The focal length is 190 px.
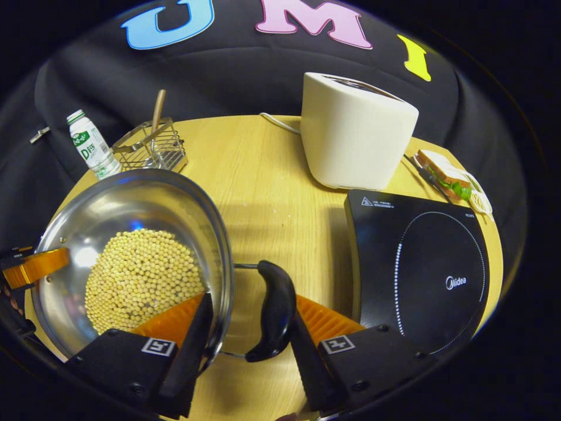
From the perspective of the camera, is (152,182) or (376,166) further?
(376,166)

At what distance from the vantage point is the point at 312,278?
0.184 m

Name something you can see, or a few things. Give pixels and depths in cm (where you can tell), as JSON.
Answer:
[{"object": "induction cooktop", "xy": [419, 269]}, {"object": "pot", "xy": [128, 204], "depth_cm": 17.2}]

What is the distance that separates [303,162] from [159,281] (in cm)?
28.7

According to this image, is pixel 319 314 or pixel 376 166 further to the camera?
pixel 376 166

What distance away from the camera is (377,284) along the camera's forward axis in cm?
13.1

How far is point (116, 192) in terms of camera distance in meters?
0.158

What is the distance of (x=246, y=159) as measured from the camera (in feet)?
1.031

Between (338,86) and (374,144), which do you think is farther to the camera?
(374,144)

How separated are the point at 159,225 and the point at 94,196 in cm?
10.2

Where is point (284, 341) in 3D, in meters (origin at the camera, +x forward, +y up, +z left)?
(0.086, -0.087, -0.008)

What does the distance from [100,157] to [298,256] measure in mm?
376

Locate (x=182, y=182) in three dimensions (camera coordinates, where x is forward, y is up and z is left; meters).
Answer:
(0.153, 0.030, 0.088)

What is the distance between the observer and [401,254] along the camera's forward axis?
0.490 ft

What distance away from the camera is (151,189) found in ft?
0.546

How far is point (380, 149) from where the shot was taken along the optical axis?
7.70 inches

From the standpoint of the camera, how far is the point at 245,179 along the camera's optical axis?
11.03 inches

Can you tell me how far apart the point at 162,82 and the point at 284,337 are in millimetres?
703
